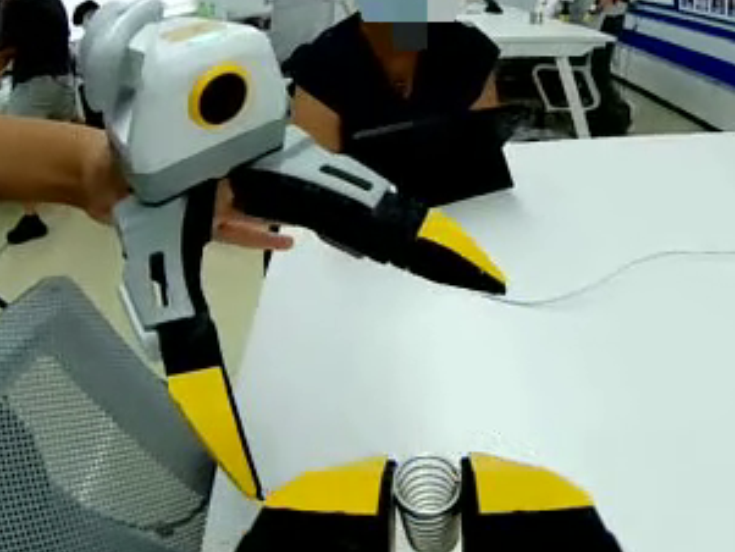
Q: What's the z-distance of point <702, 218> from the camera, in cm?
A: 51.8 cm.
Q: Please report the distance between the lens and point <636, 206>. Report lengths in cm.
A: 56.3 cm.
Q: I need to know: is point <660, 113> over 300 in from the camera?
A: No.
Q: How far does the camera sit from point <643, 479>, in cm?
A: 27.1 cm.
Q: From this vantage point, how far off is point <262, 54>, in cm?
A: 18.9 cm.
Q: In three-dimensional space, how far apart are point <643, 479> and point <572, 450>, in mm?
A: 52 mm.
